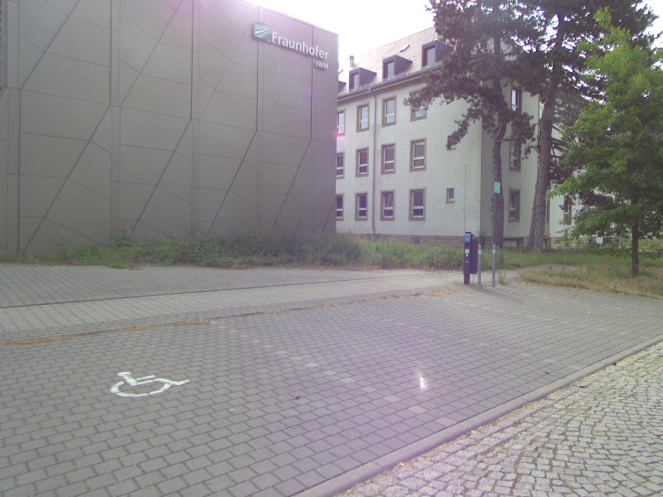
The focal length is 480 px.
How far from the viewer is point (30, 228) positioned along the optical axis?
14.9 m

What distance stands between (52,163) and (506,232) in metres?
26.2

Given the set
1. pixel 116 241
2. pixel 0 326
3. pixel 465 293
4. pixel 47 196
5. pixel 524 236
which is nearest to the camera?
pixel 0 326

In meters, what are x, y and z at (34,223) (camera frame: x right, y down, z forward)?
(-8.92, -0.74, 14.92)

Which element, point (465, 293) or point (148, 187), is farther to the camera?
point (148, 187)

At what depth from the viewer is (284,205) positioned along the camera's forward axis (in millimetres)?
20431

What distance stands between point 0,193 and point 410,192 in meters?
25.2

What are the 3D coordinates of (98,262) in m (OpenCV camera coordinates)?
(-6.70, 0.39, 14.21)

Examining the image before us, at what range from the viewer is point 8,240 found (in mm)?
14513

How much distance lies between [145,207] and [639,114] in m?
15.8

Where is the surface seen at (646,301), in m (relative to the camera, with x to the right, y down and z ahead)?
(7.16, 1.16, 10.55)

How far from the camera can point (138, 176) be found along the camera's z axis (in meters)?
16.7

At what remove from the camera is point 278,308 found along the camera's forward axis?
8577 millimetres

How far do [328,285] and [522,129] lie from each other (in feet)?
44.3

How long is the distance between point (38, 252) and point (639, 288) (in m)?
17.0

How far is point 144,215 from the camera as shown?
55.4 feet

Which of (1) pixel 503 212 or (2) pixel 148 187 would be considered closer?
(2) pixel 148 187

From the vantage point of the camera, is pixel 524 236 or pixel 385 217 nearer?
pixel 524 236

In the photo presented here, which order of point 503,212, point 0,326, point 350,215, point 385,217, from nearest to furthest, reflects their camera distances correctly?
point 0,326 → point 503,212 → point 385,217 → point 350,215

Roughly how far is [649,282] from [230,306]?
10618 mm

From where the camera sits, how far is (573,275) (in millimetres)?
13476

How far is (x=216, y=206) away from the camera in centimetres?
1853

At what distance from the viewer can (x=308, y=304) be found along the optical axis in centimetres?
898
